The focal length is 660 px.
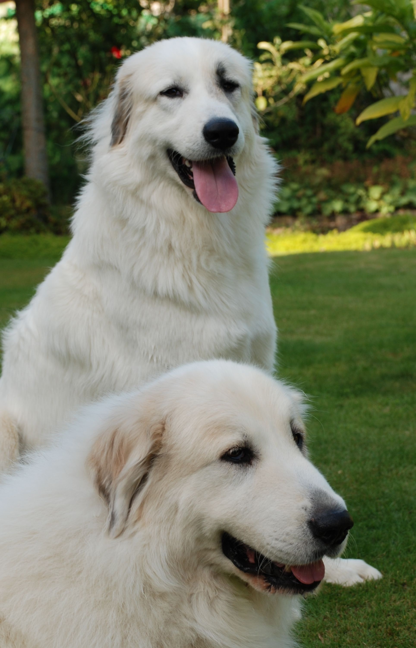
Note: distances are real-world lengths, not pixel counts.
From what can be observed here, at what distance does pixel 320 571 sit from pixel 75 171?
1829cm

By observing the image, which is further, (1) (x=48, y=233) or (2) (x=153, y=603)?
(1) (x=48, y=233)

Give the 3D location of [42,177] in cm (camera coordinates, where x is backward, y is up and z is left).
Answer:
(-1550, 343, 388)

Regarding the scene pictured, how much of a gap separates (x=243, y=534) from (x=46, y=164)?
14.9 metres

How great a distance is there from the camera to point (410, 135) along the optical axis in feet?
23.6

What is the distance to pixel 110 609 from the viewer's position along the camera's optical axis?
194 centimetres

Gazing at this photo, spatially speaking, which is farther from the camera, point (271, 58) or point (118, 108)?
point (271, 58)

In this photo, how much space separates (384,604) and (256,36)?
16624 millimetres

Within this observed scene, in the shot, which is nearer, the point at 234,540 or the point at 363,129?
the point at 234,540

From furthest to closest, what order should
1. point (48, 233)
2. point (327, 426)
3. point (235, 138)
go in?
point (48, 233)
point (327, 426)
point (235, 138)

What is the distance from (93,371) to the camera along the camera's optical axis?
10.7 feet

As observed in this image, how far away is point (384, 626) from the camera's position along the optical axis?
266cm

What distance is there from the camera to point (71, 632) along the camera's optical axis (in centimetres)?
192

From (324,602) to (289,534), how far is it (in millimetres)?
1242

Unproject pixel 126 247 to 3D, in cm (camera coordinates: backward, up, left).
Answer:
(-327, 38, 40)

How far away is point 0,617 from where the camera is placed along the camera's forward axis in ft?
6.39

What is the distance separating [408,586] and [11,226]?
13208 millimetres

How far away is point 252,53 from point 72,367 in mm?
15371

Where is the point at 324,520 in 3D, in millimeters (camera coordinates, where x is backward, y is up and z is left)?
(-1857, -553, -326)

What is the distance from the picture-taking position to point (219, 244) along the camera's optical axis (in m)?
3.29

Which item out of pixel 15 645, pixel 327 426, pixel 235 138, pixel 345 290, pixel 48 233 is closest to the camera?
pixel 15 645

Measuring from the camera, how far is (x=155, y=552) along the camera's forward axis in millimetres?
1937

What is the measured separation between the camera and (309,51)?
14.0 meters
